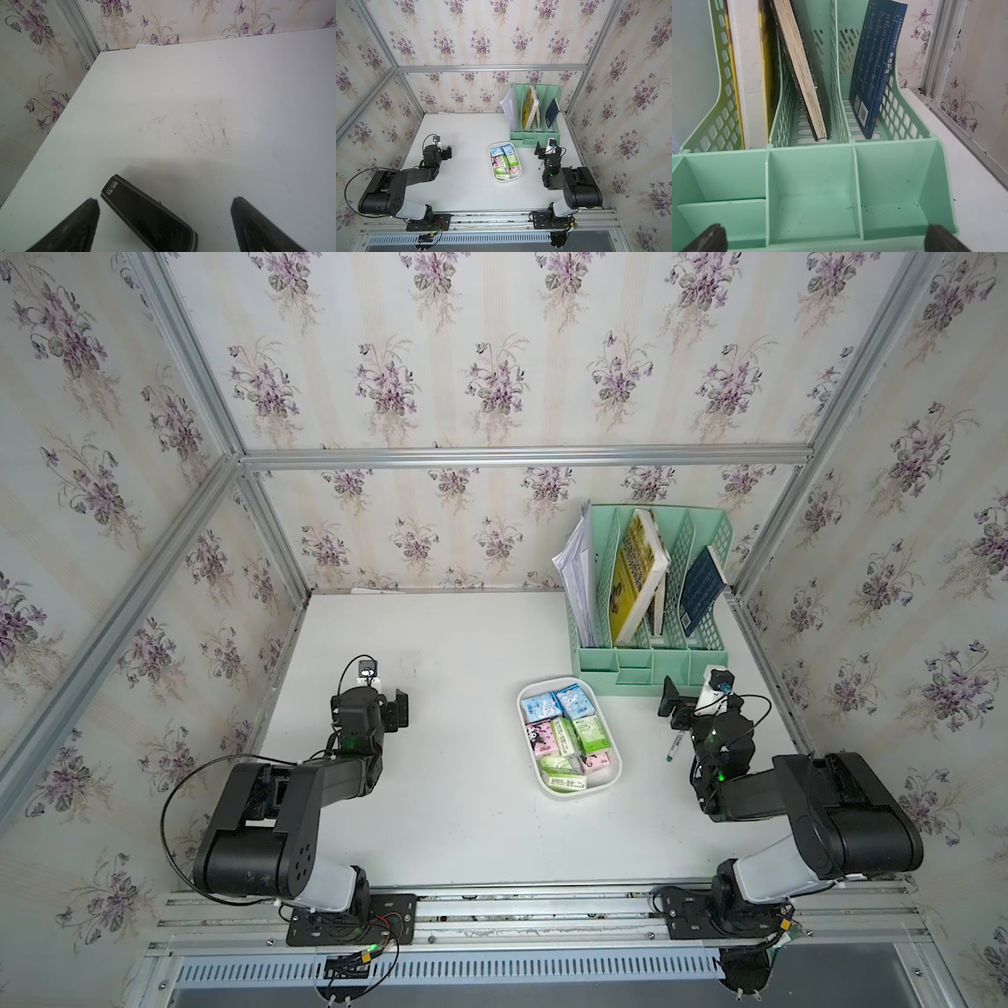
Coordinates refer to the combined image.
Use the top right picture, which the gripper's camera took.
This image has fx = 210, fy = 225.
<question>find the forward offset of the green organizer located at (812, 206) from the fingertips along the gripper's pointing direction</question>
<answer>9.2 centimeters</answer>
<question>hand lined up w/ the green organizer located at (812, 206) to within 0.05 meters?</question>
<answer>no</answer>
